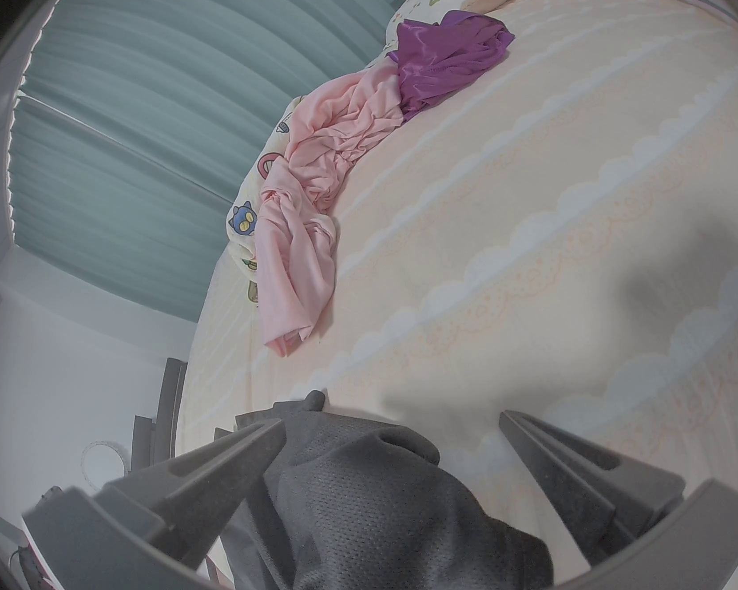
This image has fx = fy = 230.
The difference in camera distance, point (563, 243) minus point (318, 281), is -109 mm.
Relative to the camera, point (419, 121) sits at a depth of 211 mm.
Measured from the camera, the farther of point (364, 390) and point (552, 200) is point (364, 390).
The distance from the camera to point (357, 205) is 225 mm.
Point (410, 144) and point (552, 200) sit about 159 mm from each other.
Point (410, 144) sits 202 mm from the camera.
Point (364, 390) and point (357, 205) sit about 174 mm from each other.
